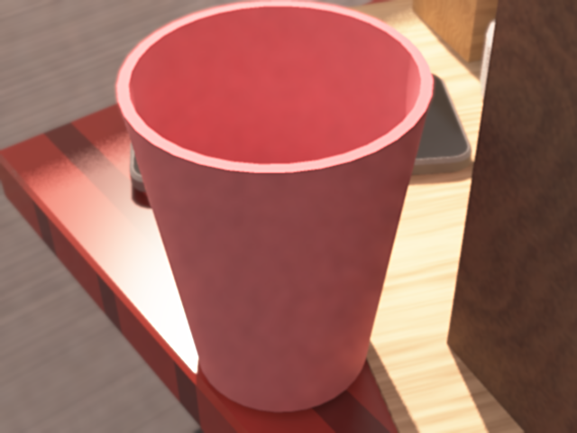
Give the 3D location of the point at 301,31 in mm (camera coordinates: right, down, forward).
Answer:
(4, -56, 274)

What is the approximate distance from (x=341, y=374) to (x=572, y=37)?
129mm

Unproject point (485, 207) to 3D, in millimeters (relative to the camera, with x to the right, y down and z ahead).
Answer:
(57, -3, 261)

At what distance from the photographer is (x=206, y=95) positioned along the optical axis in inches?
10.97

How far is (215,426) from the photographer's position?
0.999 ft

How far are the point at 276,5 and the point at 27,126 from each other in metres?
0.47

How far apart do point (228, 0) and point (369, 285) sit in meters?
0.54

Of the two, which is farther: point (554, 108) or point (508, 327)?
point (508, 327)

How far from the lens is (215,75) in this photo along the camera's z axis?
0.28m

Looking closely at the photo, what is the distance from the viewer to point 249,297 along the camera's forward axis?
0.25 m

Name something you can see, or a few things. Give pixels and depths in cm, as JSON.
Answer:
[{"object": "cup", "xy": [277, 229], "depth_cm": 22.5}]

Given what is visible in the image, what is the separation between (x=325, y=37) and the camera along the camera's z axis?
0.27 metres

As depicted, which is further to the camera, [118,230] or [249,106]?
[118,230]

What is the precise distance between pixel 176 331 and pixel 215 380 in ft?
0.11

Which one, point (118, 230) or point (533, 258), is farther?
point (118, 230)

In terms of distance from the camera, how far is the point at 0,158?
397mm

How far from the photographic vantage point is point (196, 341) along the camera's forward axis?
0.28 m

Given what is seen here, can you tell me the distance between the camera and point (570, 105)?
0.21m
